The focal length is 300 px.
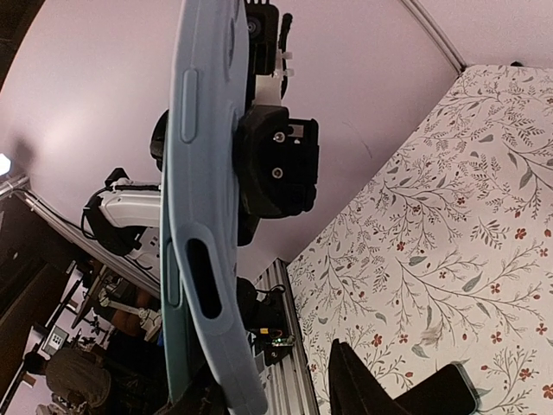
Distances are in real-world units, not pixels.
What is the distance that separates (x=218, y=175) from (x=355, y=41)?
2.234ft

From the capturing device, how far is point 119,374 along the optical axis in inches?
105.39

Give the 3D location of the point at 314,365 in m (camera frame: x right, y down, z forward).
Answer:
(0.063, 0.266, 0.443)

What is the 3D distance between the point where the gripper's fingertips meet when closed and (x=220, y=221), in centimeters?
5.6

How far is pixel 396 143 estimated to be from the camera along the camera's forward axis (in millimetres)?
708

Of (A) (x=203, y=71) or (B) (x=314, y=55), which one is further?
(B) (x=314, y=55)

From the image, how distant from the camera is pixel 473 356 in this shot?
0.828 ft

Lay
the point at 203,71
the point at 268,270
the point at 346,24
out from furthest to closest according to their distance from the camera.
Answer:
the point at 268,270 > the point at 346,24 > the point at 203,71

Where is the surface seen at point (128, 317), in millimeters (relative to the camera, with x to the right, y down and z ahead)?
(-815, 607, 1391)

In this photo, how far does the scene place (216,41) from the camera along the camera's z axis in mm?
64

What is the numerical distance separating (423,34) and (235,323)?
2.647ft

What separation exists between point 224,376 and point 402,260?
0.44 metres

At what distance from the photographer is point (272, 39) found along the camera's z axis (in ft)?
0.57

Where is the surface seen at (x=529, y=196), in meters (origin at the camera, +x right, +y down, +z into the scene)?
(0.341, -0.013, 0.298)

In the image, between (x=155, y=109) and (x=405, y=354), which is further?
(x=155, y=109)

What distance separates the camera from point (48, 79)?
0.53 m

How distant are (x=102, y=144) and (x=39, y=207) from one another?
0.925ft

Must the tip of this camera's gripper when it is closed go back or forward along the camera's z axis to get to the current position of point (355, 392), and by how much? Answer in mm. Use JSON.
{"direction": "back", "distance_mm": 33}

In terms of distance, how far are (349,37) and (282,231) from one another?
0.52m

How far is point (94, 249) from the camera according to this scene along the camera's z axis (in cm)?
70.3

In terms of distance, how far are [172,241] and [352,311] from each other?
453 mm

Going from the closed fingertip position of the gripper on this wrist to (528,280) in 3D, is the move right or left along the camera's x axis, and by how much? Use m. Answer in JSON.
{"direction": "right", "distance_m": 0.287}

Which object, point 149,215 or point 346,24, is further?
point 346,24

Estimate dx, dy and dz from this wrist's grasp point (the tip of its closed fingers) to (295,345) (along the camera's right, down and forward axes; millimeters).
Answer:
(33, 211, 424)

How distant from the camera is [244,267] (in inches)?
32.02

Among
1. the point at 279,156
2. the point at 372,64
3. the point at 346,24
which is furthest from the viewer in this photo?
the point at 372,64

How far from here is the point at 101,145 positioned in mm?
625
